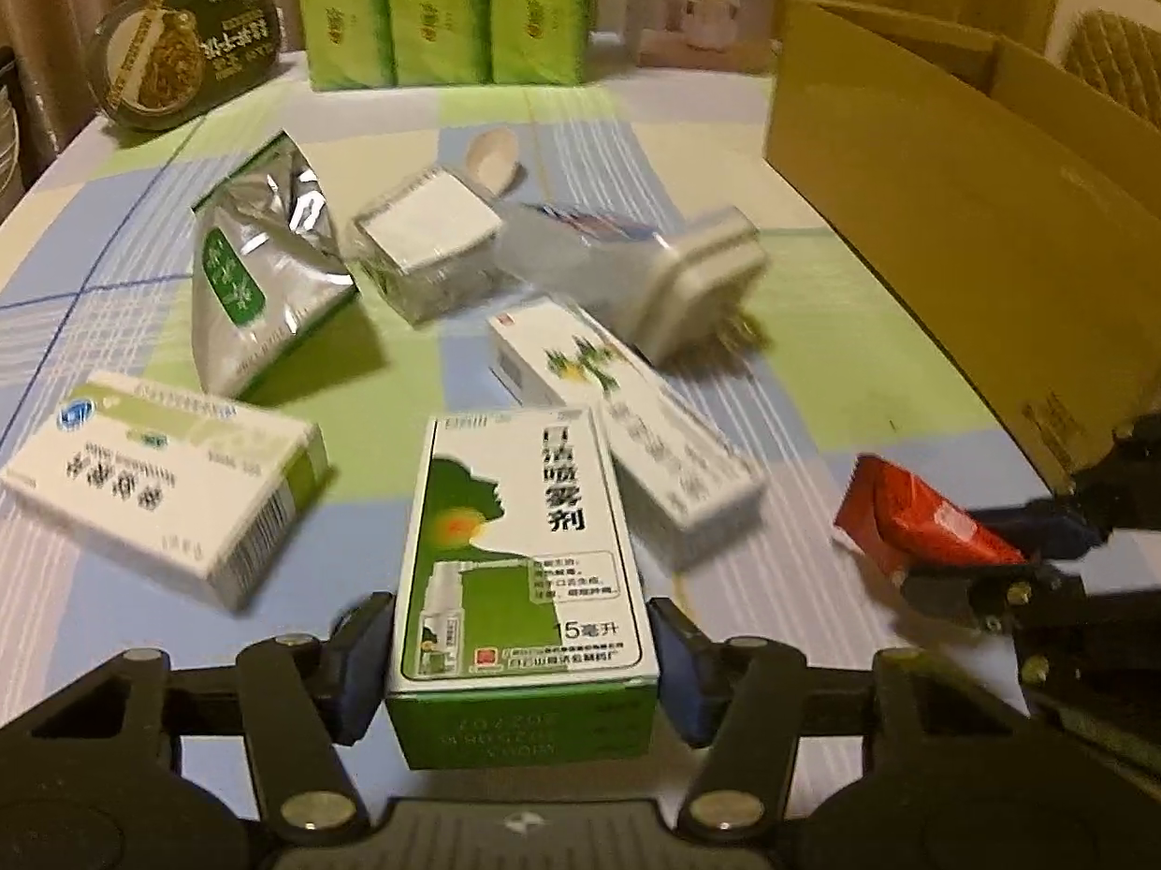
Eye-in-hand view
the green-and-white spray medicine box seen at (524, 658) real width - 4.9 centimetres
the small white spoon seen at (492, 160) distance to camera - 41.9 centimetres
